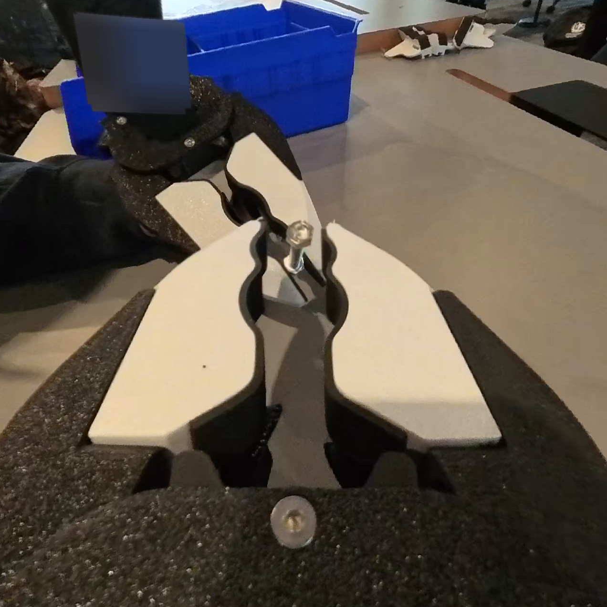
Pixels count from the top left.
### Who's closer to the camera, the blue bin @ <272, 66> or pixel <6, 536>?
pixel <6, 536>

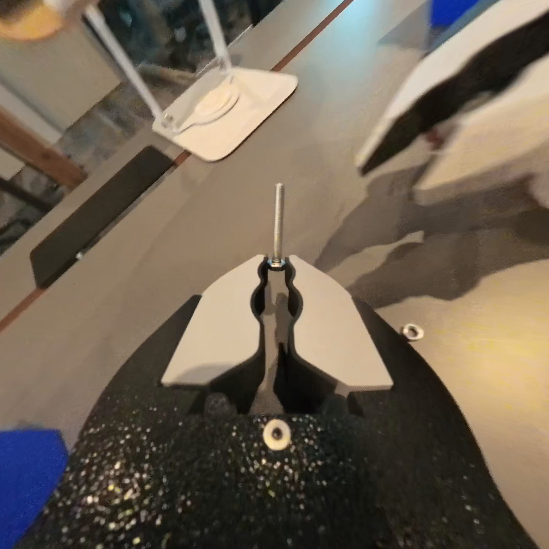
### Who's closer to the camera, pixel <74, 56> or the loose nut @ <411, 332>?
the loose nut @ <411, 332>

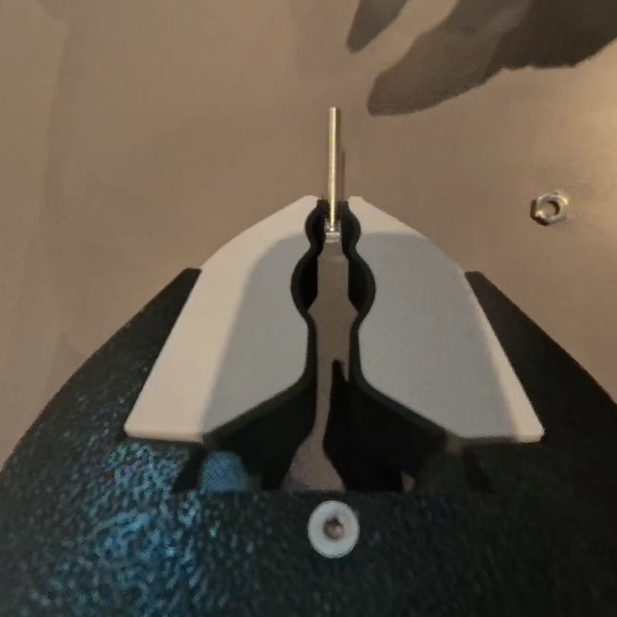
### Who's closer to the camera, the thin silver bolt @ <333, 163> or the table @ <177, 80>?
the thin silver bolt

